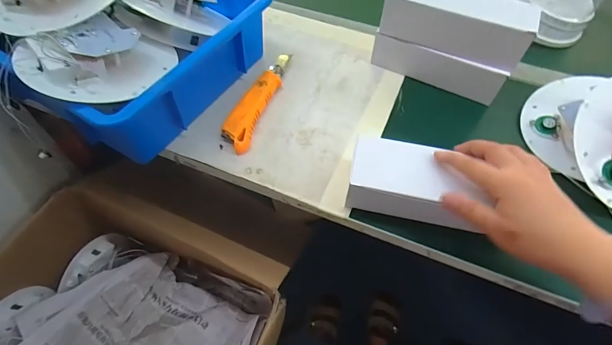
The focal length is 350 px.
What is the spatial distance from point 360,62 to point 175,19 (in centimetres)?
25.2

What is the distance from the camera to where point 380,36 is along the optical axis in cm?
46.9

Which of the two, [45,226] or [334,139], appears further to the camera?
[45,226]

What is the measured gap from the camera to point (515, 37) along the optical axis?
1.304 ft

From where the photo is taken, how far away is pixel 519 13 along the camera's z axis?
406 millimetres

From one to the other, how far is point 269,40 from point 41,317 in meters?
0.53

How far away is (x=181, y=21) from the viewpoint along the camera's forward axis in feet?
1.34

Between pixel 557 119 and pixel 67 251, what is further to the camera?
pixel 67 251

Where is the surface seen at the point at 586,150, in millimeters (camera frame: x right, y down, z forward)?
(293, -23, 366)

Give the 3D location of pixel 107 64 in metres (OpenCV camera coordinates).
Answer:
(-0.201, -0.110, 0.355)

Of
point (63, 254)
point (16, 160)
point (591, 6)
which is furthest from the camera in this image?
point (63, 254)

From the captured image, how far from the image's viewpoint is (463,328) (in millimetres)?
1010

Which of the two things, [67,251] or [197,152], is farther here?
[67,251]

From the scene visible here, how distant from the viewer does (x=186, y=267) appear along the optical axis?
23.28 inches

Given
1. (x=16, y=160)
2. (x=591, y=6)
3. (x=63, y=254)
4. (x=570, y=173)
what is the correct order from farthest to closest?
(x=63, y=254) → (x=591, y=6) → (x=16, y=160) → (x=570, y=173)

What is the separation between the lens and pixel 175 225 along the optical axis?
1.679 feet

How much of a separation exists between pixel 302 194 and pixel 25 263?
450 millimetres

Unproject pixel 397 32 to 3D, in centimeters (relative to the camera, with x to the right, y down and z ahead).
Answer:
(11.8, -18.1, 45.2)

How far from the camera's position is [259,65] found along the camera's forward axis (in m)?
0.50

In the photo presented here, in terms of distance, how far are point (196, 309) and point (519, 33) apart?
1.932ft

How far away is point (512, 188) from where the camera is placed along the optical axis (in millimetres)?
291

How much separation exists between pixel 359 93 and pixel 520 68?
25.4cm

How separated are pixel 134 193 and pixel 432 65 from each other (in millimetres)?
470
